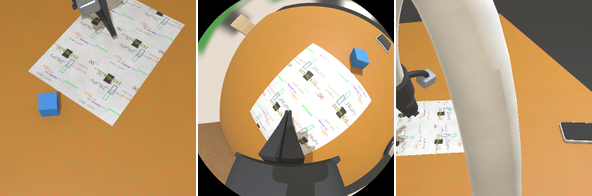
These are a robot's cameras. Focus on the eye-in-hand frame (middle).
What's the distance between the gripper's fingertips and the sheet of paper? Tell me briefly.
The sheet of paper is located 5.9 cm from the end effector's fingertips.
